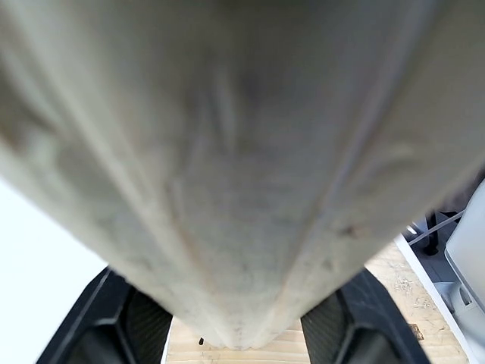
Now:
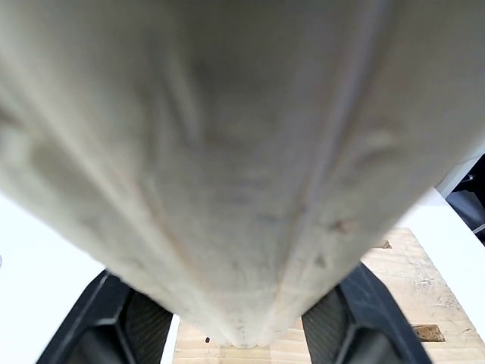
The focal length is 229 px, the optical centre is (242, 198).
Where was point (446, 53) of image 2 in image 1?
out of view
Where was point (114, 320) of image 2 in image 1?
on the gripper
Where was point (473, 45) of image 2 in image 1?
out of view
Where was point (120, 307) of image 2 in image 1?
on the gripper
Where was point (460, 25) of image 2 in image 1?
out of view
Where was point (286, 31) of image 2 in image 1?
out of view
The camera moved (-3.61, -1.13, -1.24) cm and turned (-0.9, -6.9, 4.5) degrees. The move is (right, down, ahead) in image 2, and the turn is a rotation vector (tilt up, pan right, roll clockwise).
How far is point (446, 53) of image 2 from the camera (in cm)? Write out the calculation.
In image 1: out of view, so can't triangulate
Depth ≈ 3.7 cm
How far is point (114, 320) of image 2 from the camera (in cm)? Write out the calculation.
In image 1: it moves with the camera, so can't triangulate
Depth ≈ 5.6 cm
